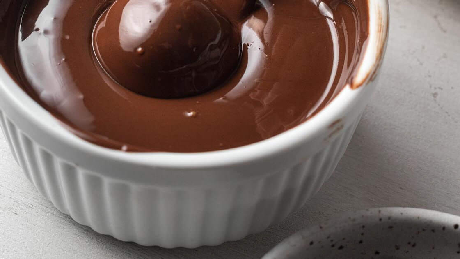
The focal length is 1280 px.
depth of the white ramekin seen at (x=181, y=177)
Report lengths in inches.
10.5 inches

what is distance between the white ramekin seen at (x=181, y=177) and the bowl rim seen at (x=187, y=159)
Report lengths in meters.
0.004 meters

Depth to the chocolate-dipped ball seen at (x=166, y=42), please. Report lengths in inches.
11.4 inches

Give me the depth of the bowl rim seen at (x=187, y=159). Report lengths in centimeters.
26.7 centimeters

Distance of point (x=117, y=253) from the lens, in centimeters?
30.5 centimeters

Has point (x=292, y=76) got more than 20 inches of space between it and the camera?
No

